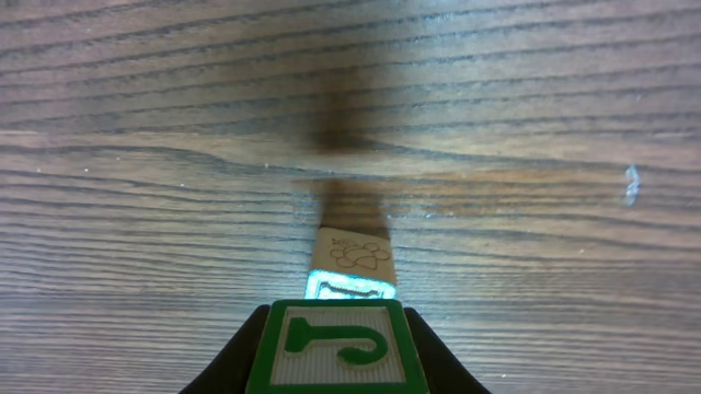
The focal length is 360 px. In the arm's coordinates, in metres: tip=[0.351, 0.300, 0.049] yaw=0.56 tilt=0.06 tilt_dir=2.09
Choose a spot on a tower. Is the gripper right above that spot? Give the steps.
Tower: pixel (351, 261)
Going straight down, the gripper lands at: (347, 259)
Gap right in the picture ≈ 0.001 m
Gap up in the picture ≈ -0.002 m
Picture right, in the arm's axes = (cos(yaw), sin(yaw)) = (cos(0.56), sin(0.56)) = (0.847, 0.531)
Picture up, in the arm's axes = (-sin(yaw), cos(yaw)) = (-0.531, 0.847)
Move = gap right × picture right + gap up × picture up = 0.001 × (0.847, 0.531) + (-0.002) × (-0.531, 0.847) = (0.002, -0.001) m
Goal = tip + move = (0.351, 0.300) + (0.002, -0.001) = (0.353, 0.299) m
Distance to move = √(0.002² + (-0.001)²) = 0.002 m
Lined up (within 0.02 m)? 0.002 < 0.02, so yes
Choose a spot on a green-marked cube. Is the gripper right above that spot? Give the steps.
Green-marked cube: pixel (336, 342)
Going straight down, the gripper lands at: (347, 259)
Gap right in the picture ≈ -0.002 m
Gap up in the picture ≈ 0.012 m (measured parallel to the ground, though from here the point appears below the landing spot)
Picture right, in the arm's axes = (cos(yaw), sin(yaw)) = (cos(0.56), sin(0.56)) = (0.847, 0.531)
Picture up, in the arm's axes = (-sin(yaw), cos(yaw)) = (-0.531, 0.847)
Move = gap right × picture right + gap up × picture up = -0.002 × (0.847, 0.531) + 0.012 × (-0.531, 0.847) = (-0.008, 0.009) m
Goal = tip + move = (0.351, 0.300) + (-0.008, 0.009) = (0.343, 0.309) m
Distance to move = √((-0.008)² + 0.009²) = 0.012 m
Lined up (within 0.02 m)? 0.012 < 0.02, so yes
